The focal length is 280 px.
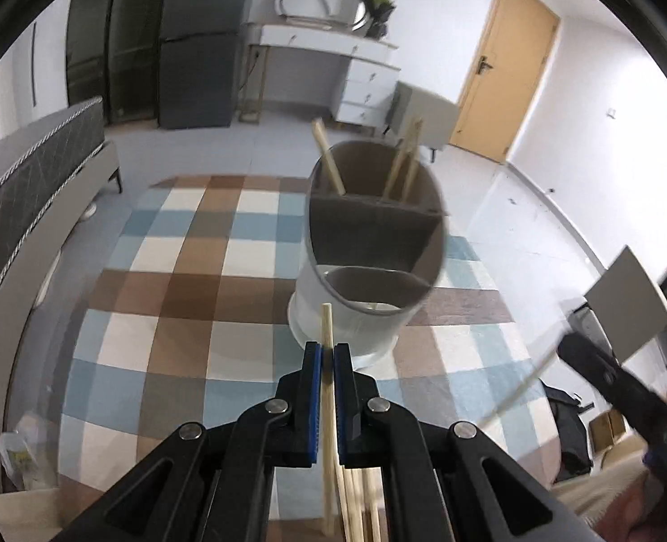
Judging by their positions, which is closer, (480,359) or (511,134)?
(480,359)

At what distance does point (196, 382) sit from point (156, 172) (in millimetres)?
1220

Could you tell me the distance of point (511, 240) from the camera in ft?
4.310

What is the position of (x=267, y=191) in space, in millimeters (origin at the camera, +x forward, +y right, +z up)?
(444, -110, 134)

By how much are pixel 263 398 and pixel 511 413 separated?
0.290 m

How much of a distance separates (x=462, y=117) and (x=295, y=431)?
2890 millimetres

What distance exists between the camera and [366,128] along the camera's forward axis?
1951 mm

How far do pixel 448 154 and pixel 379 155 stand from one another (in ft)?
7.554

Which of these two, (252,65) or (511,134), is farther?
(511,134)

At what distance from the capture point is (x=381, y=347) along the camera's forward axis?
0.240 metres

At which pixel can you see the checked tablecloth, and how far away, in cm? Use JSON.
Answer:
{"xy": [183, 293], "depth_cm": 27.6}

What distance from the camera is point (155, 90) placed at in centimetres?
123.0

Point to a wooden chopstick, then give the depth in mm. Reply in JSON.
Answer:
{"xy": [327, 410], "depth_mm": 112}

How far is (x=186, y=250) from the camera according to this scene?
0.320 meters

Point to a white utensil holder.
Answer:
[371,266]

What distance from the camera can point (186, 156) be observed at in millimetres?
1178

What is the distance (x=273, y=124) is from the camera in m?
1.664

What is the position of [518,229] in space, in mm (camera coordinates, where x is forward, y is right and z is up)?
(1459, 1172, 278)

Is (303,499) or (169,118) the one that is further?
(169,118)

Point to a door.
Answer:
(506, 77)

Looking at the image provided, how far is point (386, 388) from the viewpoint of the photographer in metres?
0.255
